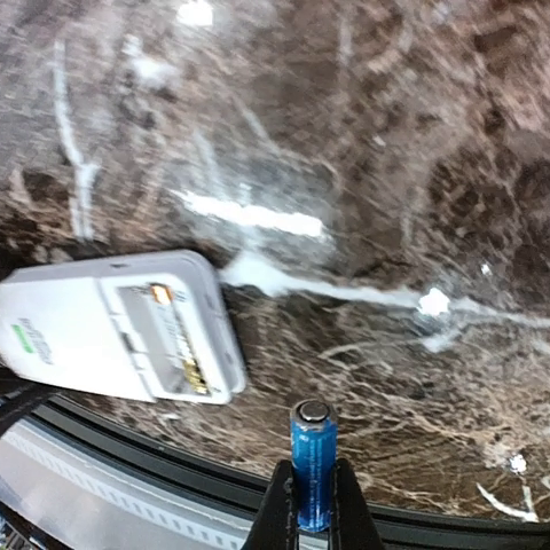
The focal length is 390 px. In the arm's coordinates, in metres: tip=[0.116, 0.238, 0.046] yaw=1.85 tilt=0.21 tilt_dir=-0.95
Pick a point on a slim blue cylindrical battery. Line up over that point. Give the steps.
Slim blue cylindrical battery: pixel (313, 417)
Spot straight below the gripper: (312, 474)
Error right in the picture ≈ 0.000 m
Error up in the picture ≈ 0.025 m
Picture right, in the arm's axes = (cos(yaw), sin(yaw)) = (cos(1.85), sin(1.85)) = (-0.276, 0.961)
Picture up, in the arm's axes = (-sin(yaw), cos(yaw)) = (-0.961, -0.276)
Move = error right × picture right + error up × picture up = 0.000 × (-0.276, 0.961) + 0.025 × (-0.961, -0.276) = (-0.024, -0.007) m
New position = tip + move = (0.116, 0.238) + (-0.024, -0.007) = (0.092, 0.231) m
Length of the move = √((-0.024)² + (-0.007)²) = 0.025 m
Lined up before moving (within 0.02 m)? 0.025 ≥ 0.02, so no
